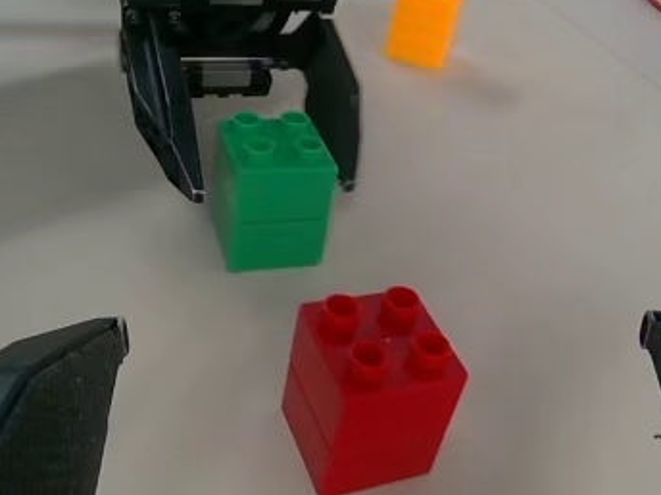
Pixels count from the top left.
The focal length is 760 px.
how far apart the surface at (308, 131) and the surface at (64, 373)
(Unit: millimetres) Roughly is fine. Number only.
170
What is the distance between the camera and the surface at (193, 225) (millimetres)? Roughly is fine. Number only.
263
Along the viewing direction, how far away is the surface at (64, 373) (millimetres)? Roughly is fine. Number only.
83
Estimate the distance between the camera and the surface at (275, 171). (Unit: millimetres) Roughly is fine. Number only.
229
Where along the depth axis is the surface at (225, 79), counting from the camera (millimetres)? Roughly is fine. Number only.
306
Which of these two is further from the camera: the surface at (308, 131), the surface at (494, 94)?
surface at (494, 94)
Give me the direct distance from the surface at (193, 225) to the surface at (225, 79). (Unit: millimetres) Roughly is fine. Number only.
73
